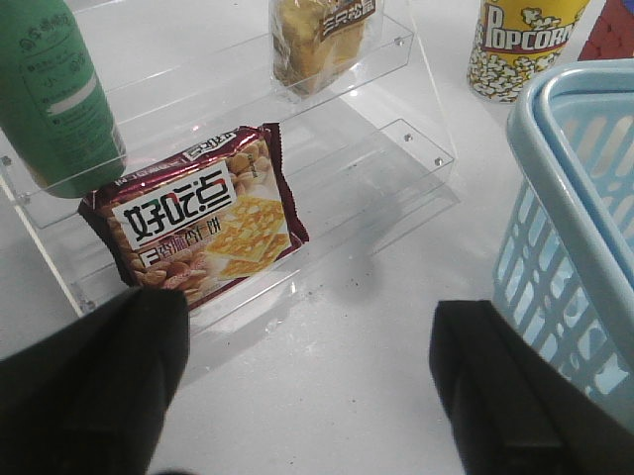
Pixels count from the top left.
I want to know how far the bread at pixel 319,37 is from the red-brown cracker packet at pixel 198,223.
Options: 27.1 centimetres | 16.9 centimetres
16.9 centimetres

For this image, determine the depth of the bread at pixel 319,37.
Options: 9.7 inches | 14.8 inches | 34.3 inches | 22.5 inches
14.8 inches

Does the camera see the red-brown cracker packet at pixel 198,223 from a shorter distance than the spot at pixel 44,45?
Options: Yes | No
No

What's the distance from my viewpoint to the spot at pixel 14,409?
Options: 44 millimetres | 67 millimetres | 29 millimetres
67 millimetres

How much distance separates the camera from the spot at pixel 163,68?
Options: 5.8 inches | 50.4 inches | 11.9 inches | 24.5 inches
24.5 inches

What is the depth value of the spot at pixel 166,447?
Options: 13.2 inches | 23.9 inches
13.2 inches

